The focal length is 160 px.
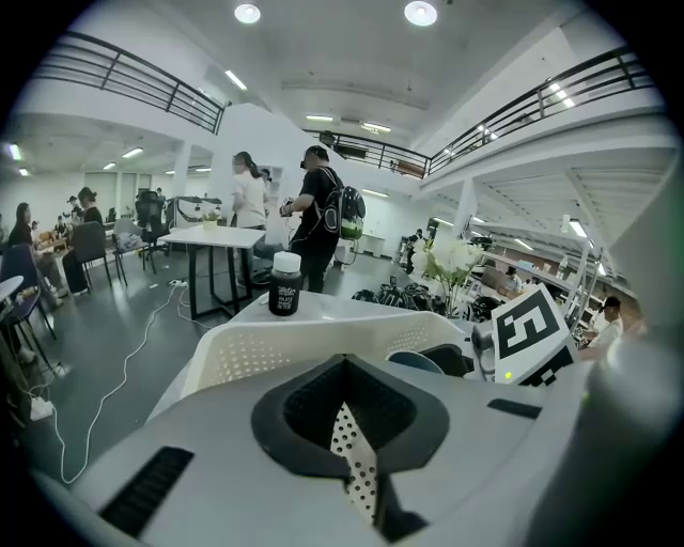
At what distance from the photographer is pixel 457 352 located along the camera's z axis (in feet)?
0.522

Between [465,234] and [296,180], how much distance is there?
330.0 centimetres

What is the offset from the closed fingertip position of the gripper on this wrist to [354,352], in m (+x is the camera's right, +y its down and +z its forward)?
(0.012, 0.061, 0.121)

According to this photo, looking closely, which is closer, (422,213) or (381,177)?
(381,177)

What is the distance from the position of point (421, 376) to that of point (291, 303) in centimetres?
37.8

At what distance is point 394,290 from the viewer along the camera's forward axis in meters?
1.824

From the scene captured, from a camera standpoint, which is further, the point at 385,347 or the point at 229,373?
the point at 385,347

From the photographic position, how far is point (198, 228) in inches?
44.64

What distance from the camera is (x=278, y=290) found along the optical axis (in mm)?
380

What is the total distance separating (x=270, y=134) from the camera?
2.635 metres

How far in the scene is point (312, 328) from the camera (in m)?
0.190

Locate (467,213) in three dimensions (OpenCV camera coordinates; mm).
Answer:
(2113, -1065, 2204)

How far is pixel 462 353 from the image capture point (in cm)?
15.5

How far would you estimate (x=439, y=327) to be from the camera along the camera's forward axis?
26.7 cm

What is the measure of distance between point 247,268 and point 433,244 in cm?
160.6

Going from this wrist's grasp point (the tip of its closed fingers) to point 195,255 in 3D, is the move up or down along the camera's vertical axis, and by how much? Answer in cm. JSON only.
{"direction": "up", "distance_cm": 21.2}

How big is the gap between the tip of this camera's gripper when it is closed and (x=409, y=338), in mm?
215

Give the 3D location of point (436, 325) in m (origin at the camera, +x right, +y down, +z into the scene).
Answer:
(0.179, 0.092, 0.272)

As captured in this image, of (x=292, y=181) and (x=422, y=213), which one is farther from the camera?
(x=422, y=213)

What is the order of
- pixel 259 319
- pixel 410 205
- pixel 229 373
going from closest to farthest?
pixel 229 373, pixel 259 319, pixel 410 205

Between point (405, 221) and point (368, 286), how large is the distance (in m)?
3.294

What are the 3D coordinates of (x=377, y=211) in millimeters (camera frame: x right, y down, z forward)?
(1168, -2107, 4906)

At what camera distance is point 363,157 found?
396.1cm

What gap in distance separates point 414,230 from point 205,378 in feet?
18.760

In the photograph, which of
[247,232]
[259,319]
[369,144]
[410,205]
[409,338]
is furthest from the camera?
[410,205]

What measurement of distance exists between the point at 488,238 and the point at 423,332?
2.748 meters

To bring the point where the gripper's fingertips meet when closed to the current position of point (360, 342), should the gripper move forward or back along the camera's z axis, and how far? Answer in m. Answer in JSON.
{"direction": "forward", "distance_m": 0.121}
